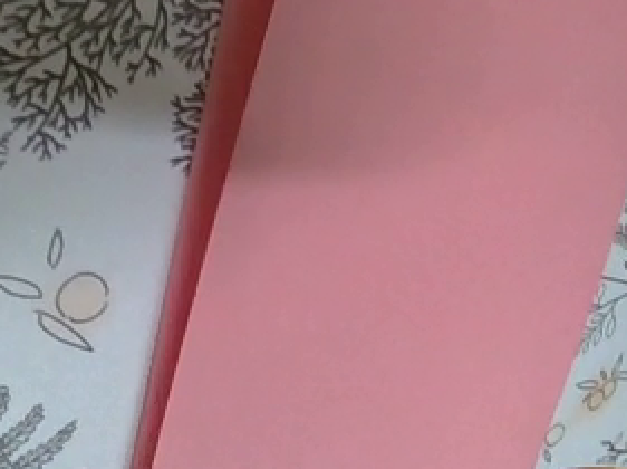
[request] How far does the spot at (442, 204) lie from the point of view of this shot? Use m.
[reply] 0.145
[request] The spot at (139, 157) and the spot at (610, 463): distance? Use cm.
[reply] 15.2
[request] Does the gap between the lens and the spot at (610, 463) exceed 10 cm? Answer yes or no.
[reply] yes
